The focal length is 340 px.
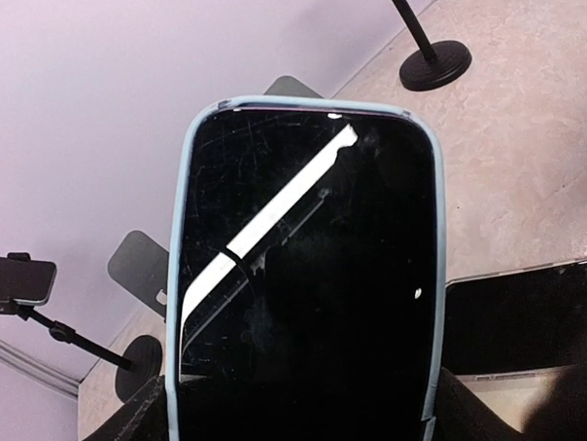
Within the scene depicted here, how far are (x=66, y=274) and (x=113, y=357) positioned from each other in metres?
0.20

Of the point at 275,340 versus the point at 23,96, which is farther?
the point at 23,96

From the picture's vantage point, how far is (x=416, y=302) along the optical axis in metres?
0.09

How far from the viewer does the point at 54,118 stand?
0.42 metres

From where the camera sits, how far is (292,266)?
0.09m

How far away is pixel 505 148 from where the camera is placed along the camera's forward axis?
0.28 m

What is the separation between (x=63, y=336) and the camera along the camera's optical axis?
0.35m

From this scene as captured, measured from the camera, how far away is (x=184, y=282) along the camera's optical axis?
0.285 ft

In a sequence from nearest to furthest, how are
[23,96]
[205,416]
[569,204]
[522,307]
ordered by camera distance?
[205,416] < [522,307] < [569,204] < [23,96]

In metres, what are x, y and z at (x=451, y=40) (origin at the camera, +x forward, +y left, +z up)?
(0.425, -0.234, 0.267)

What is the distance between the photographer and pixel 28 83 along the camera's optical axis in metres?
0.38

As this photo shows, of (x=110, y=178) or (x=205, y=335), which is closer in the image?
(x=205, y=335)

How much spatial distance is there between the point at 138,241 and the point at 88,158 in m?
0.21

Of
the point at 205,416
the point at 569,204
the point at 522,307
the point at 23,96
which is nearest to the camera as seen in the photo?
the point at 205,416

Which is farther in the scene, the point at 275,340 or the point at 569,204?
the point at 569,204

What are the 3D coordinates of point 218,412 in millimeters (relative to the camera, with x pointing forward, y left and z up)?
(81, 20, -51)

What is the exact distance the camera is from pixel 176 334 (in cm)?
8.4

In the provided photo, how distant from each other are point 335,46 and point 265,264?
0.60 metres

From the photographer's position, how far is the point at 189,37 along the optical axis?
0.47 m

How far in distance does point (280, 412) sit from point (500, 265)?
0.711 ft

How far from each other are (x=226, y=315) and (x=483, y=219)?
9.80 inches

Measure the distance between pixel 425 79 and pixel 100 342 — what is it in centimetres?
73.1

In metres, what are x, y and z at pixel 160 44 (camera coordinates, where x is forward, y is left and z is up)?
(0.454, 0.204, 0.271)
